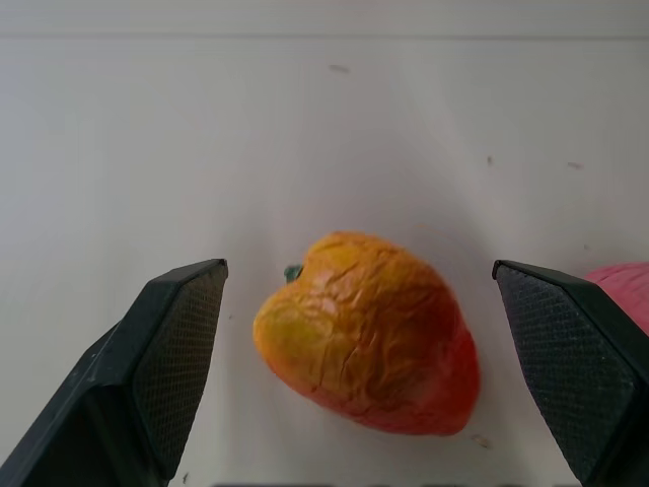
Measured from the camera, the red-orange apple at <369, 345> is 0.10 m away.
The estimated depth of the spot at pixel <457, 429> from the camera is 0.11 m.
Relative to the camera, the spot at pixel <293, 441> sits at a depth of 0.12 m.
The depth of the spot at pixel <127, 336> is 0.06 m.
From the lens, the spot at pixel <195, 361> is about 0.08 m away.
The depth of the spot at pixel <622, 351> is 0.06 m.
